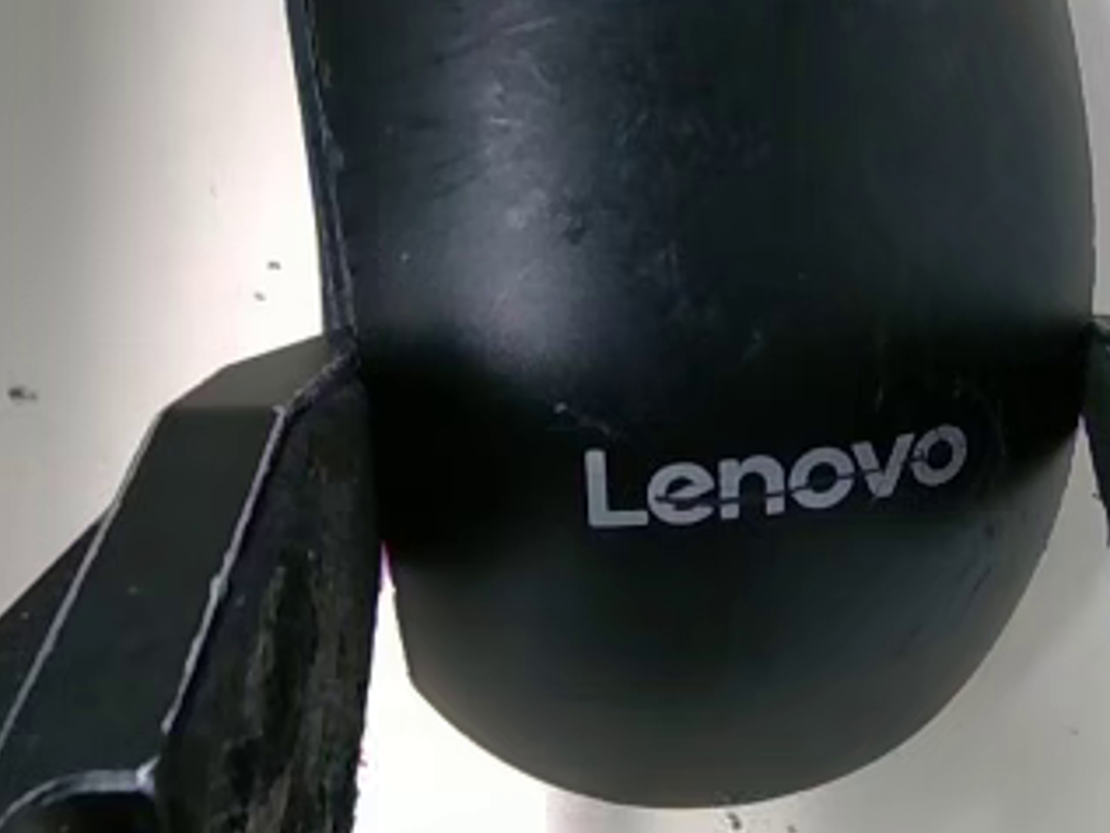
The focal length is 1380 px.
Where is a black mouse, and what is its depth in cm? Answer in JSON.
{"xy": [691, 96], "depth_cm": 9.0}
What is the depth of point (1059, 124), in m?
0.103
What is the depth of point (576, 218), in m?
0.088
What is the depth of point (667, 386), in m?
0.086
